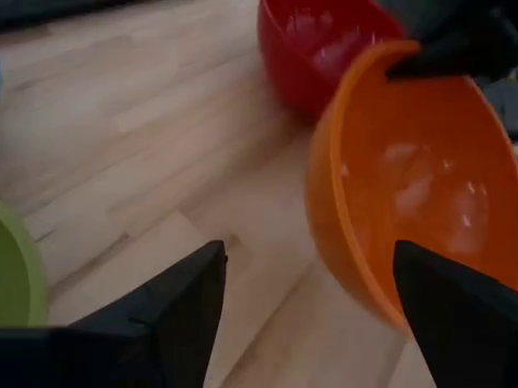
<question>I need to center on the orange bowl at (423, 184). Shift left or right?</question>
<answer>right</answer>
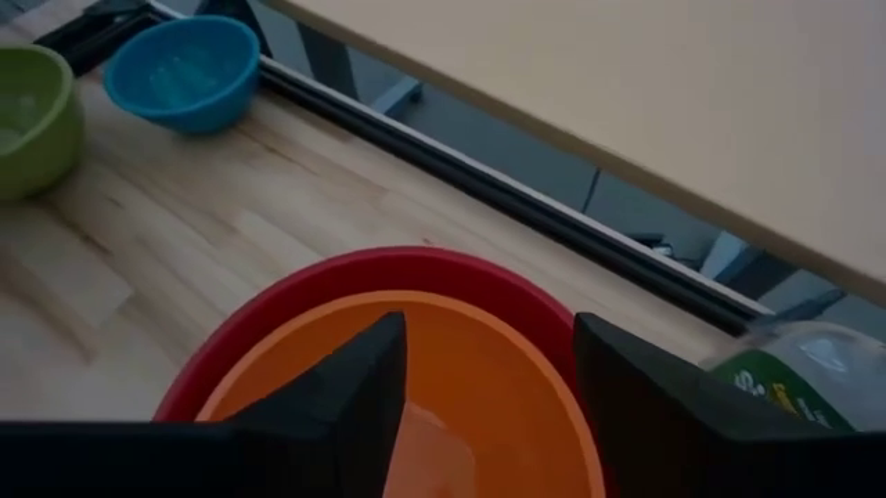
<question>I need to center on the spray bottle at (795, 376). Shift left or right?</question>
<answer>right</answer>
